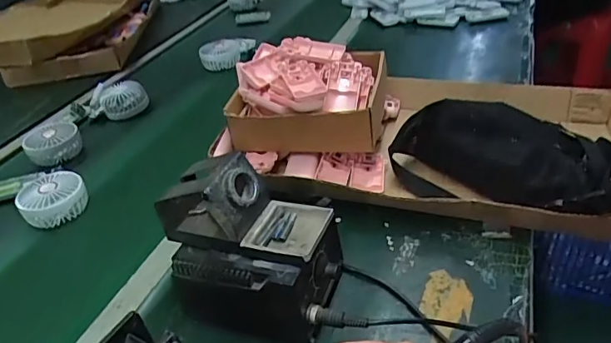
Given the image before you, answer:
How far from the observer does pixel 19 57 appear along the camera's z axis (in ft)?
3.502

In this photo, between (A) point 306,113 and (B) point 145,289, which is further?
(A) point 306,113

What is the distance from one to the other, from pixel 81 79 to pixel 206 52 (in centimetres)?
30.6

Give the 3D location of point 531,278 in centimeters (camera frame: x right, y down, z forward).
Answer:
(24.3, 11.5, 51.6)

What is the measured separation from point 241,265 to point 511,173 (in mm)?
336

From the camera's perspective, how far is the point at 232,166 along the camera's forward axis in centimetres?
46.2

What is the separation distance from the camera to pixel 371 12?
128.1cm

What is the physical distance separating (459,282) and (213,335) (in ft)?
0.876

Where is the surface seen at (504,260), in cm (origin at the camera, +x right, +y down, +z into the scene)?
(22.3, 10.0, 53.6)

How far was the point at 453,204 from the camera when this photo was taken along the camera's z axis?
56.9 cm

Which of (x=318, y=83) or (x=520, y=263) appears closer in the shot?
(x=520, y=263)

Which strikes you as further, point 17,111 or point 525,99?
point 17,111

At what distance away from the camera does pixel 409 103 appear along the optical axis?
2.675 ft

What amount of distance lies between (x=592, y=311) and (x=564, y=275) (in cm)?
14.2

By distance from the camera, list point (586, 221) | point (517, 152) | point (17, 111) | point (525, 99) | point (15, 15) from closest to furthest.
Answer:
point (586, 221)
point (517, 152)
point (525, 99)
point (17, 111)
point (15, 15)

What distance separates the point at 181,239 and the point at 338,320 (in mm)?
177

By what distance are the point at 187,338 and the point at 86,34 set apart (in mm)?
1028

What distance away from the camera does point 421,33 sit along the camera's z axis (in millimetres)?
1204

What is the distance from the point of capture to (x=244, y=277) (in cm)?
44.2

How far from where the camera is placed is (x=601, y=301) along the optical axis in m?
1.311

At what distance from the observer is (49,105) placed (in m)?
1.060

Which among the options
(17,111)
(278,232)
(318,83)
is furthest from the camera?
(17,111)

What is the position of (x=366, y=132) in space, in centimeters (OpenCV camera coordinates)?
(8.3, -5.3, 65.3)
